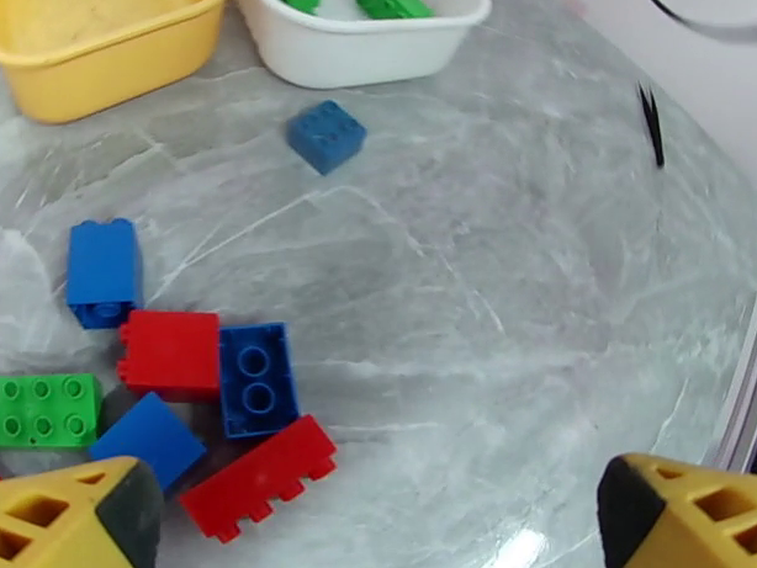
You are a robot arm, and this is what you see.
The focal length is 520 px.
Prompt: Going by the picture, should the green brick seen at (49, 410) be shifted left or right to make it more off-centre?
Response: left

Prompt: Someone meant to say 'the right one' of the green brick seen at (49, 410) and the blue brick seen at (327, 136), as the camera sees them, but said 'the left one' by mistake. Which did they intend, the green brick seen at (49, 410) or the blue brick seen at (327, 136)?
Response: the blue brick

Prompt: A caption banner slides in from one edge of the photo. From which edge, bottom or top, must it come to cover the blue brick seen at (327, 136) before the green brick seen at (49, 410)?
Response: top

